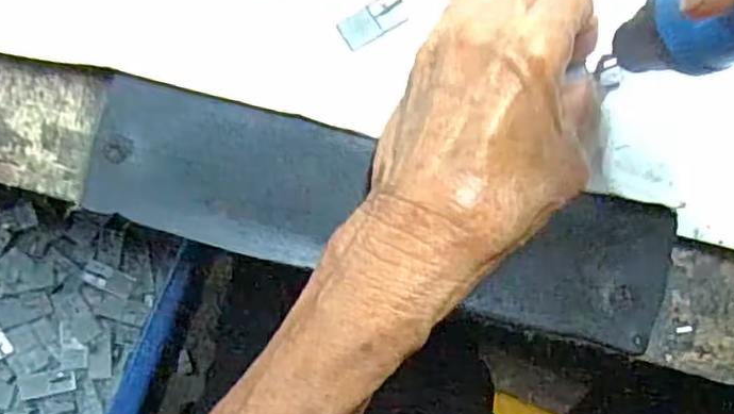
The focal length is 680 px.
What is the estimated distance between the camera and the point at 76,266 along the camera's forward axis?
407mm

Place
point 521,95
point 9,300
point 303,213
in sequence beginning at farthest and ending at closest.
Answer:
point 9,300
point 303,213
point 521,95

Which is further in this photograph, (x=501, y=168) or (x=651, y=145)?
(x=651, y=145)

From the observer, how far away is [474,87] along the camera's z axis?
0.20 m

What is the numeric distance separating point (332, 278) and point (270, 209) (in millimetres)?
43

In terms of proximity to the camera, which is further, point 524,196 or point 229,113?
point 229,113

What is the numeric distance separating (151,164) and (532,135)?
0.13 m

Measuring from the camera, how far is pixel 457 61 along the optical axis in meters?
0.21

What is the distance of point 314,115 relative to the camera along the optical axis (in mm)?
251

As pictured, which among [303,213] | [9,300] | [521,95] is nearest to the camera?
[521,95]

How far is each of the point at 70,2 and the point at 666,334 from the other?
278 millimetres

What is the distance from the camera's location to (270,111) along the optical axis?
0.25 metres

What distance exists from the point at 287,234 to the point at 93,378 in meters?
0.22

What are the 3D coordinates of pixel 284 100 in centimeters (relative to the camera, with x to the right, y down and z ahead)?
(-3.0, -3.9, 25.4)

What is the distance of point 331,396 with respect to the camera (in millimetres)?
205

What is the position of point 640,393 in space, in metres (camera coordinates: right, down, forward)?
(0.188, 0.128, 0.448)

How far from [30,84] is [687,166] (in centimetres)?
25.1

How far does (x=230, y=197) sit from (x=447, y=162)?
0.09 m

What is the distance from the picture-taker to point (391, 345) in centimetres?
20.4

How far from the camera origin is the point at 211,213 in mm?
246

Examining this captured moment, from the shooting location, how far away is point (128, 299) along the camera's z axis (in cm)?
40.6

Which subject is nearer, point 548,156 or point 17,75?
point 548,156

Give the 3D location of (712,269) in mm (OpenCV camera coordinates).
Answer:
(139, 25, 261)
